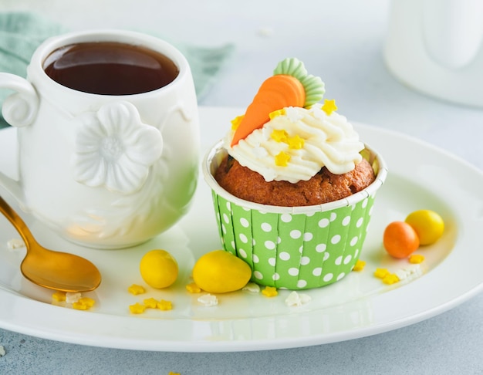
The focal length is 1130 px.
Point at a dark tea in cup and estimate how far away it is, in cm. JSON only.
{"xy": [109, 68], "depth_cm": 46.3}
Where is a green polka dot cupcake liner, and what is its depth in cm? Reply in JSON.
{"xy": [294, 231], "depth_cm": 42.7}
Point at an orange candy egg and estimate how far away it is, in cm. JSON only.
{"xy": [400, 239], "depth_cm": 46.1}
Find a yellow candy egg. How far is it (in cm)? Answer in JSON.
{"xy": [221, 272], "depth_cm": 43.3}
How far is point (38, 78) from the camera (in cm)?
42.7
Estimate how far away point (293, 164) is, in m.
0.423
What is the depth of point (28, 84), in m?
0.426
